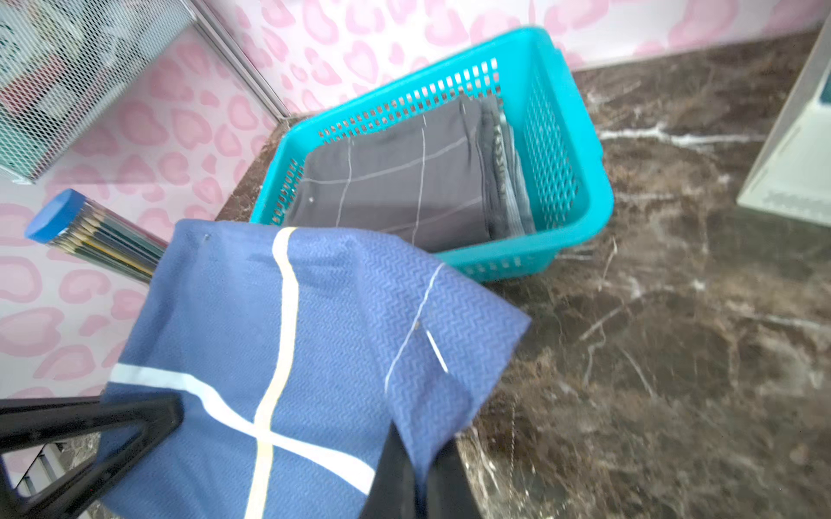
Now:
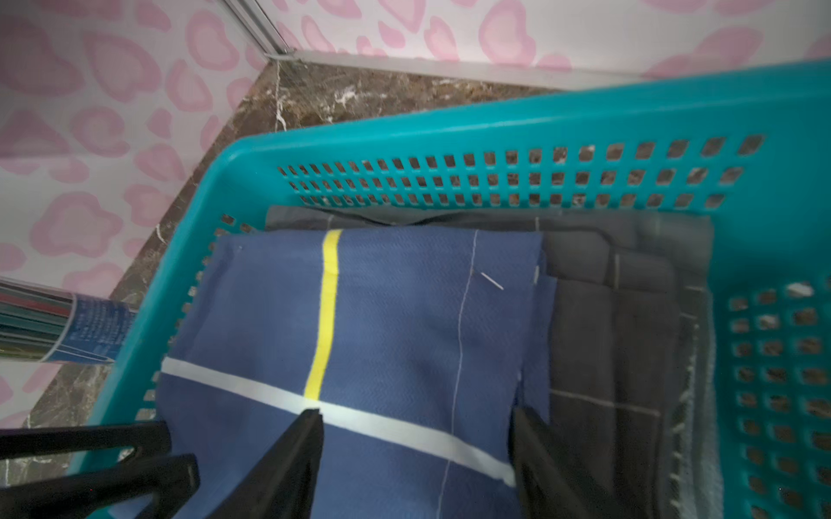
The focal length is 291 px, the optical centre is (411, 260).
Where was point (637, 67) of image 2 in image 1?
hidden
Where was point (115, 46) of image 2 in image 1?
[188, 116]
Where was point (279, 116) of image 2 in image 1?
hidden
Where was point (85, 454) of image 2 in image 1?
moved
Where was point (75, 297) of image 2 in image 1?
hidden
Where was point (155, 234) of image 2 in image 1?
hidden
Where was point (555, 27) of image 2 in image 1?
hidden
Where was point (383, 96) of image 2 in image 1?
hidden
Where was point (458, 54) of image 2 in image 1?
hidden
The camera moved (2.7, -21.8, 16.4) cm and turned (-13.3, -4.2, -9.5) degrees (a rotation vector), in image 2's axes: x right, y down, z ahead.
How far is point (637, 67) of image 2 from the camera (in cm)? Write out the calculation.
In image 1: hidden, so can't triangulate
Depth ≈ 23.7 cm
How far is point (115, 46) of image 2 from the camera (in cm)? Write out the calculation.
In image 1: (188, 116)
Lens distortion: small, but non-square pixels can throw off triangulation
Depth ≈ 37.1 cm
